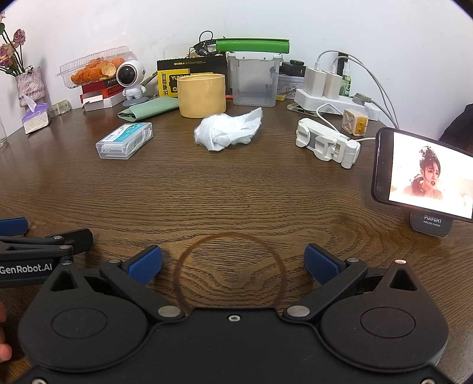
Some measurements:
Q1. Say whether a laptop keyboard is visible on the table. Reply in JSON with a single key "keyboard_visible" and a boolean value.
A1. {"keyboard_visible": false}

Q2. The crumpled white cloth located at (228, 130) length? Roughly is fine. Use a full sentence.
A2. Measured along its longest side, the crumpled white cloth located at (228, 130) is about 4 in.

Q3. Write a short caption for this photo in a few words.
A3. Gripper over a cluttered wooden table

Q4. Measure how far the yellow round container located at (202, 95) and the green lid located at (253, 46) are from each other. Roughly is fine. Reply in plain English.
A4. Straight-line distance, the yellow round container located at (202, 95) to the green lid located at (253, 46): 6 in.

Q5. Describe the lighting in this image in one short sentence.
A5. The scene is brightly lit, with soft reflections on the tabletop.

